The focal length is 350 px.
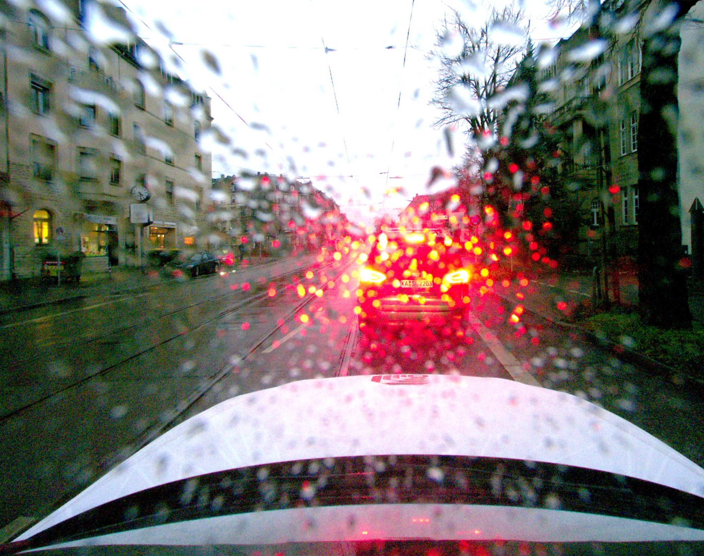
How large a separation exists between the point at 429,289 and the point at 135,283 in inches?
694

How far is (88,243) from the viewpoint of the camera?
77.0ft

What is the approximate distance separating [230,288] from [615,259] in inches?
493

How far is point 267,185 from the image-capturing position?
57.6 meters

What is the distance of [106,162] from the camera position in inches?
909

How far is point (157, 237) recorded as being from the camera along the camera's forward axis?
134 feet

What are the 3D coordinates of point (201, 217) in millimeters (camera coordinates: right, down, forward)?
(-14887, -6202, 37370)

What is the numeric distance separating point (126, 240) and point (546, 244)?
2796cm

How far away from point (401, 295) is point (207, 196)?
1493 inches

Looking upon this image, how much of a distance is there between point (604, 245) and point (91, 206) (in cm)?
2676

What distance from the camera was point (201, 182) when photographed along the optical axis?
122 ft

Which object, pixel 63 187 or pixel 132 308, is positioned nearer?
pixel 132 308

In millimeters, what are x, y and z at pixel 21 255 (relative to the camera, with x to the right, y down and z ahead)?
(-16011, -1248, 19511)

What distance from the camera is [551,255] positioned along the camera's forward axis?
15.4 m

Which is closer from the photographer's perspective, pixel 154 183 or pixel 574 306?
pixel 574 306

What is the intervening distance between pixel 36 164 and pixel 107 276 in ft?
22.6

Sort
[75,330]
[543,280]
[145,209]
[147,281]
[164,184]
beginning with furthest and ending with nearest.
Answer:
[164,184], [145,209], [147,281], [543,280], [75,330]

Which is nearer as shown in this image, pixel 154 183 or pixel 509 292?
pixel 509 292

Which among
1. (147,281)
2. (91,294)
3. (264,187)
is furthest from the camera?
(264,187)

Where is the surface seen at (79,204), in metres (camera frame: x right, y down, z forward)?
(-15.73, -4.39, 22.50)

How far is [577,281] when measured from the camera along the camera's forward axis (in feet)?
37.4

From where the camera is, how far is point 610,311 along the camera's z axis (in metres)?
5.99

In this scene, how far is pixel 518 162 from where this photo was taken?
60.6ft
